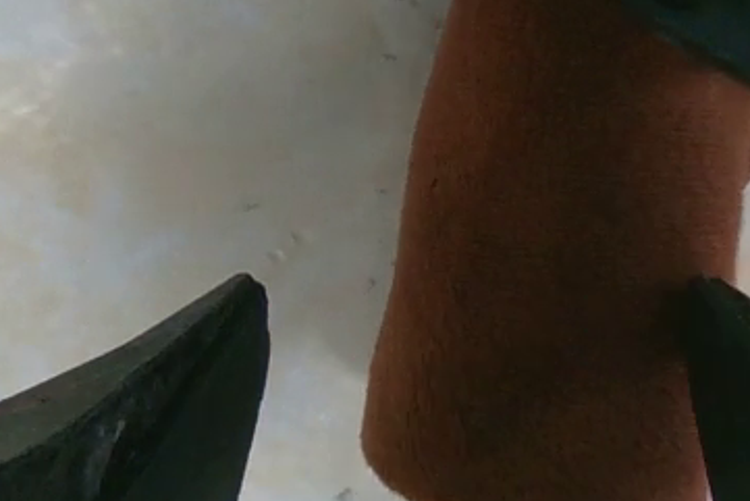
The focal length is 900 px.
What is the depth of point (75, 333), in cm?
18.0
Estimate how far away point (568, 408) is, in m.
0.147
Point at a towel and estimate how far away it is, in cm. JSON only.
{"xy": [593, 142], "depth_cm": 14.5}
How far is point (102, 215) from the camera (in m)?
0.178
